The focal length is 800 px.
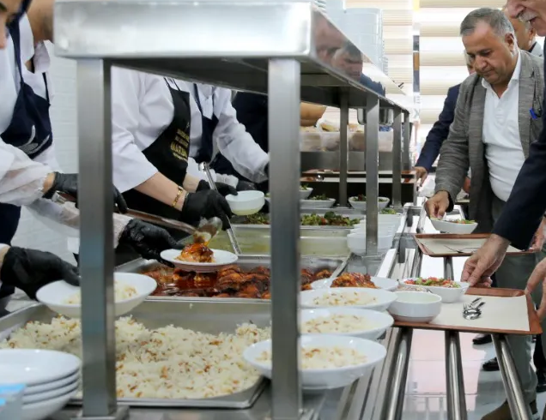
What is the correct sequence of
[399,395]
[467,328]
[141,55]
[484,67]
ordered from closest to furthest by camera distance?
1. [141,55]
2. [399,395]
3. [467,328]
4. [484,67]

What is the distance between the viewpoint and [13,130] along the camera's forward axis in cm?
235

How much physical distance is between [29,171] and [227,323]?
2.66 feet

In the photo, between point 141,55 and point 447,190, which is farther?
point 447,190

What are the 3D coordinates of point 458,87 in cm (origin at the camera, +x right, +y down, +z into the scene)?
(97, -65, 418)

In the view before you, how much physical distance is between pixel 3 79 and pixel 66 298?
1056 mm

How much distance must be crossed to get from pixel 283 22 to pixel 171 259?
1208mm

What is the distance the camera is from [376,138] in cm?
252

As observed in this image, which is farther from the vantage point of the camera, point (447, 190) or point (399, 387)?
point (447, 190)

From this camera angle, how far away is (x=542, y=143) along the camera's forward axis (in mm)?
2307

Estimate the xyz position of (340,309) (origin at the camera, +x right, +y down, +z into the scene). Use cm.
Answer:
(12, 18, 142)

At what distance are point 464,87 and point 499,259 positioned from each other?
152 centimetres

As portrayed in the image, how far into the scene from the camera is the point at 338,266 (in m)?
2.25

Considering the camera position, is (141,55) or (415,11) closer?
(141,55)

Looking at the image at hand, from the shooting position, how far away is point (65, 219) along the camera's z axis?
2157 mm

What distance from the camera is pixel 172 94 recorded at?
2.96 m

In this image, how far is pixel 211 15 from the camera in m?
0.94

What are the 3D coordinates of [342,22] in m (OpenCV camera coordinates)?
(0.21, -0.58, 2.47)

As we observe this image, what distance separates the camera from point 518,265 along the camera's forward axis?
3507 mm

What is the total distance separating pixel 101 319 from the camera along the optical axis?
3.27ft

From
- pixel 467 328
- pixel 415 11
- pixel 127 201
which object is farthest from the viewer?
pixel 415 11

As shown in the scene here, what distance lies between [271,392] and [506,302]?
1002mm

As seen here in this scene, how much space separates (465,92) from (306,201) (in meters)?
0.88
